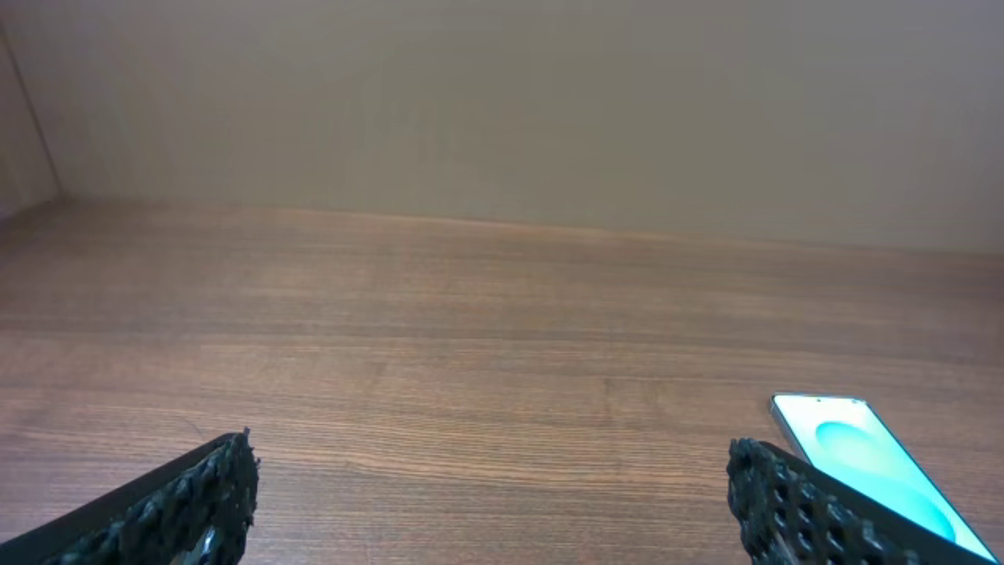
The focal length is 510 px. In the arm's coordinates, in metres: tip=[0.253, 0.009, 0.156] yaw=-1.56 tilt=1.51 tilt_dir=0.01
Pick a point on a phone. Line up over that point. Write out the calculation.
Phone: at (844, 441)
Spot straight below the gripper: below the image
Gap right in the image ~ 0.235 m
Gap up in the image ~ 0.171 m
Image right, in the arm's axes = (cos(yaw), sin(yaw)) = (cos(-1.56), sin(-1.56)) = (0.011, -1.000)
Image up, in the arm's axes = (-sin(yaw), cos(yaw)) = (1.000, 0.011)
Move = gap right * image right + gap up * image up = 0.235 * (0.011, -1.000) + 0.171 * (1.000, 0.011) = (0.174, -0.233) m
New position = tip + move = (0.253, 0.009) + (0.174, -0.233) = (0.427, -0.224) m
Length of the move = sqrt(0.174**2 + (-0.233)**2) = 0.291 m
Lined up before moving (within 0.02 m)? 0.291 >= 0.02, so no
